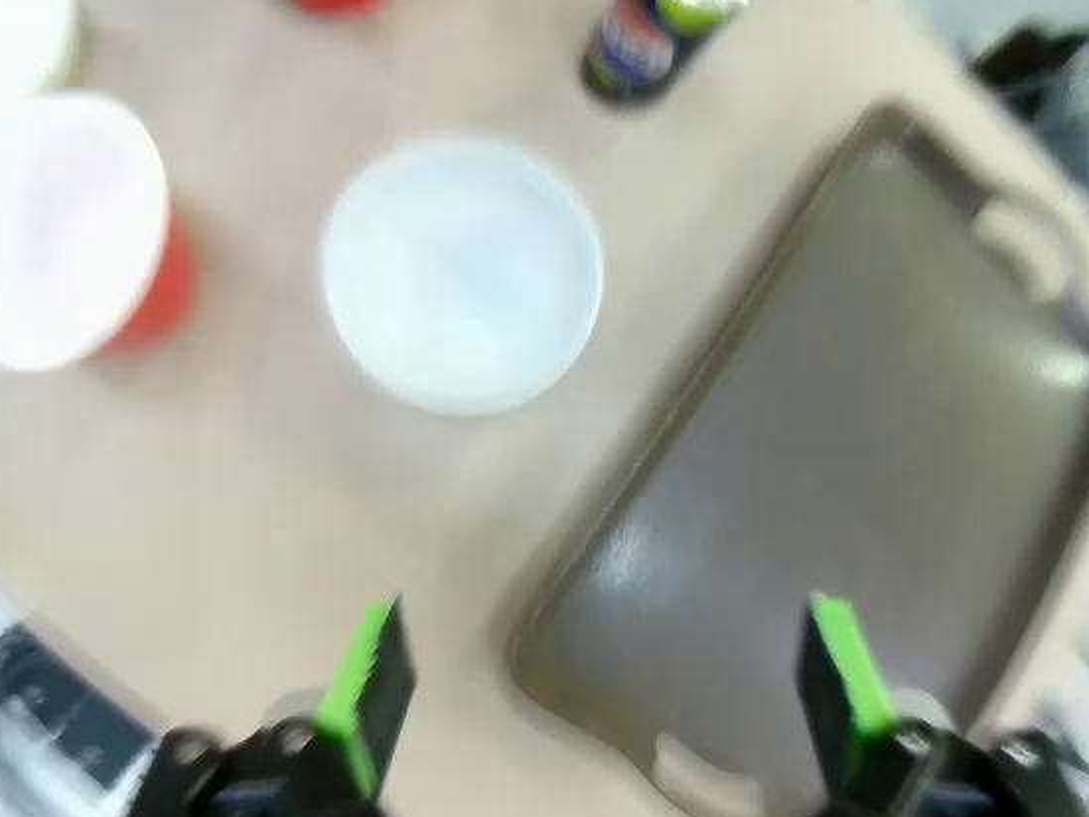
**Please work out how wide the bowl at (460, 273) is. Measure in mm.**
Approximately 134 mm.

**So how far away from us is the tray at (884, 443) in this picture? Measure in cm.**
About 37.8 cm.

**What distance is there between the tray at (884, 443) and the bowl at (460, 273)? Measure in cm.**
24.4 cm

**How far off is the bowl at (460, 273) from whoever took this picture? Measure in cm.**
Roughly 33.0 cm from the viewpoint.

